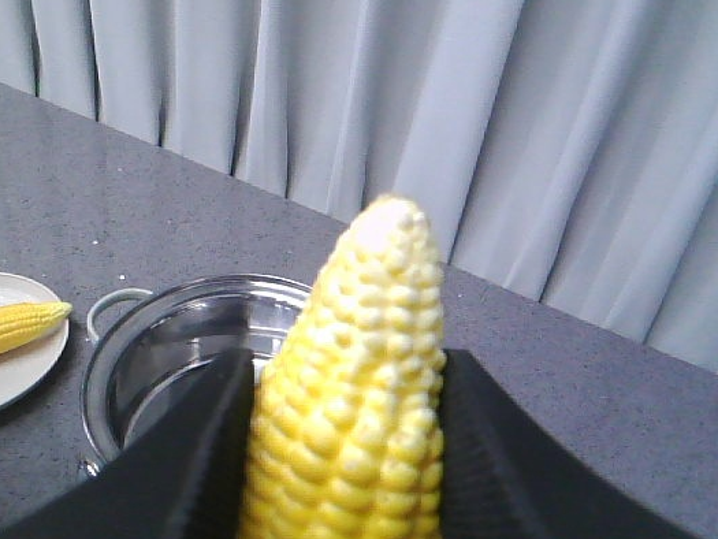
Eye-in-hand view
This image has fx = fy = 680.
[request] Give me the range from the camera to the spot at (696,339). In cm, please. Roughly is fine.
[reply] 80
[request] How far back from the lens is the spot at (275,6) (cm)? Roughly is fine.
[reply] 78
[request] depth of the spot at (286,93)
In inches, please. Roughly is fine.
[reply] 34
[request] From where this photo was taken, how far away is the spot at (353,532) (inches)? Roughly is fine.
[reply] 4
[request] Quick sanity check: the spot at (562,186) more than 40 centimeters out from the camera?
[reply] yes
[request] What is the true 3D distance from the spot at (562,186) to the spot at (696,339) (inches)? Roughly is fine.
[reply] 10
